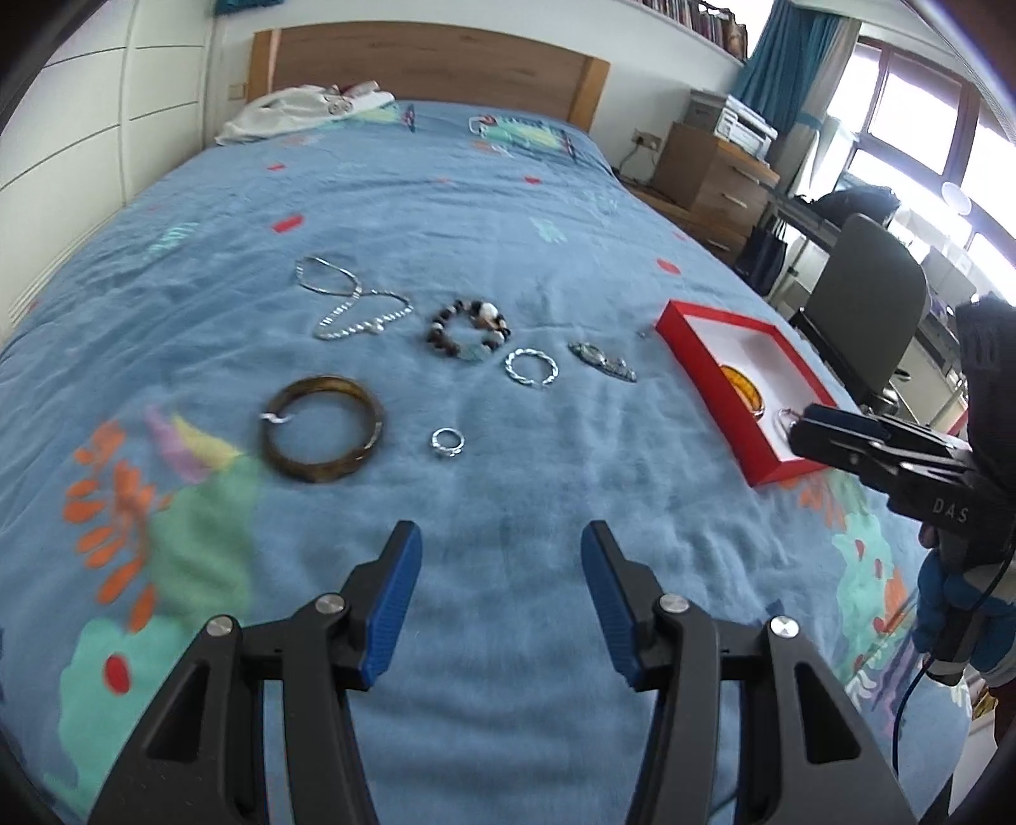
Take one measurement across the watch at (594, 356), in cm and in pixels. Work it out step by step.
True size ≈ 6.4 cm
Edges: (569, 344), (636, 378)
Size in pixels = √((636 - 569)² + (378 - 344)²) = 75 px
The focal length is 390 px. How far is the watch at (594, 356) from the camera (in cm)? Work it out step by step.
Distance from the camera = focal length × true size / size in pixels = 390 × 6.4 / 75 = 33.3 cm
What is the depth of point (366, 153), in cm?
67.9
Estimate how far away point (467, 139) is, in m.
0.95
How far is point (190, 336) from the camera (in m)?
0.23
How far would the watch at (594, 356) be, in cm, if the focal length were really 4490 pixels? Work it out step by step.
Distance from the camera = focal length × true size / size in pixels = 4490 × 6.4 / 75 = 383.1 cm
